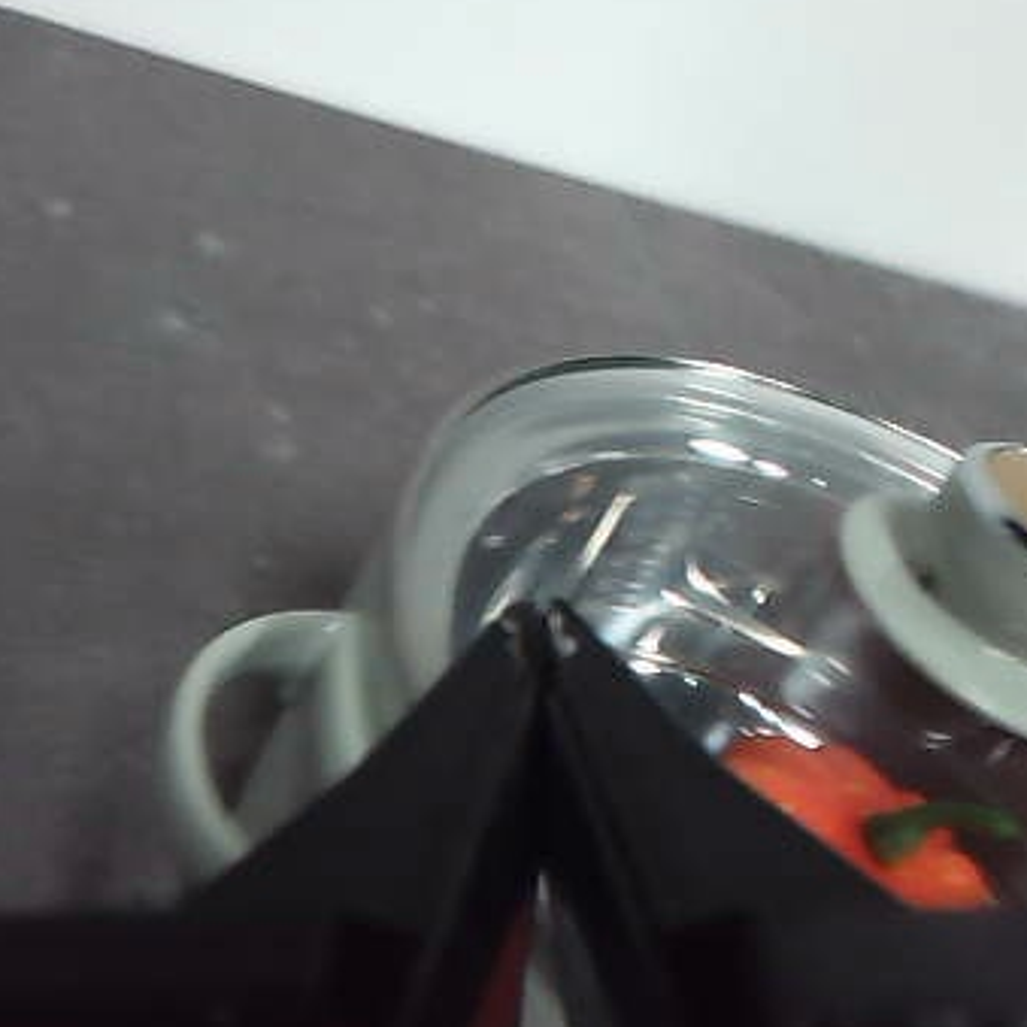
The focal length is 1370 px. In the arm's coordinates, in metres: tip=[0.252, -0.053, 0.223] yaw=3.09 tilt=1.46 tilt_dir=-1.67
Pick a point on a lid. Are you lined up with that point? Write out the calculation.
Lid: at (758, 552)
Spot straight below the gripper: below the picture
Gap right in the picture ≈ 0.109 m
Gap up in the picture ≈ 0.208 m
Picture right, in the arm's axes = (cos(yaw), sin(yaw)) = (cos(3.09), sin(3.09)) = (-0.999, 0.052)
Picture up, in the arm's axes = (-sin(yaw), cos(yaw)) = (-0.052, -0.999)
Move = gap right × picture right + gap up × picture up = 0.109 × (-0.999, 0.052) + 0.208 × (-0.052, -0.999) = (-0.120, -0.202) m
Goal = tip + move = (0.252, -0.053) + (-0.120, -0.202) = (0.132, -0.255) m
Distance to move = √((-0.120)² + (-0.202)²) = 0.235 m
Lined up (within 0.02 m)? 0.235 ≥ 0.02, so no
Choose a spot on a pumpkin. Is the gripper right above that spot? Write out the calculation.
Pumpkin: at (855, 804)
Spot straight below the gripper: below the picture
Gap right in the picture ≈ 0.126 m
Gap up in the picture ≈ 0.131 m
Picture right, in the arm's axes = (cos(yaw), sin(yaw)) = (cos(3.09), sin(3.09)) = (-0.999, 0.052)
Picture up, in the arm's axes = (-sin(yaw), cos(yaw)) = (-0.052, -0.999)
Move = gap right × picture right + gap up × picture up = 0.126 × (-0.999, 0.052) + 0.131 × (-0.052, -0.999) = (-0.133, -0.124) m
Goal = tip + move = (0.252, -0.053) + (-0.133, -0.124) = (0.119, -0.177) m
Distance to move = √((-0.133)² + (-0.124)²) = 0.182 m
Lined up (within 0.02 m)? 0.182 ≥ 0.02, so no
